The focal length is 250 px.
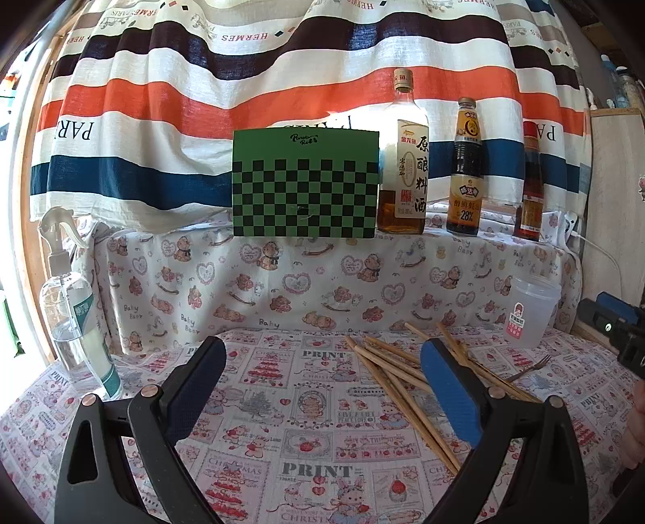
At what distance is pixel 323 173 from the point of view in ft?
0.888

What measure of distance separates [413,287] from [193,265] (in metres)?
0.321

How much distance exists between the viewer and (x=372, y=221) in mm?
292

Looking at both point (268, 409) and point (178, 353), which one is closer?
point (268, 409)

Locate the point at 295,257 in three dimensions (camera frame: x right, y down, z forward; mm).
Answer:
(-33, -15, 317)

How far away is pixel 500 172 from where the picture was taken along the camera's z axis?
12.09 inches

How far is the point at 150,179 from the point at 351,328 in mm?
388

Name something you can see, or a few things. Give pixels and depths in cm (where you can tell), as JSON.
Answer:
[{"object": "green checkered box", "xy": [306, 186], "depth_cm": 27.5}, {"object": "spray bottle", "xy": [77, 319]}]

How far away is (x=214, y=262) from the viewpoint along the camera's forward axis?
320mm

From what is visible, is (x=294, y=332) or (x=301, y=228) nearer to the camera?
(x=301, y=228)

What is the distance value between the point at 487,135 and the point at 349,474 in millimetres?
496

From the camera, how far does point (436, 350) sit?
91mm

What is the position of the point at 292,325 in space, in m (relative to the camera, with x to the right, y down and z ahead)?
(-0.042, 0.084, 0.360)

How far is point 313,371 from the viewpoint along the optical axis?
0.894 ft

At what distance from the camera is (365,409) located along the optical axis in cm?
21.2

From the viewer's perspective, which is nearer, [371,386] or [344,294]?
[371,386]

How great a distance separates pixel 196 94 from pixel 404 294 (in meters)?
0.452

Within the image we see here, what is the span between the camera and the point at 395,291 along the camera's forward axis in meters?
0.336
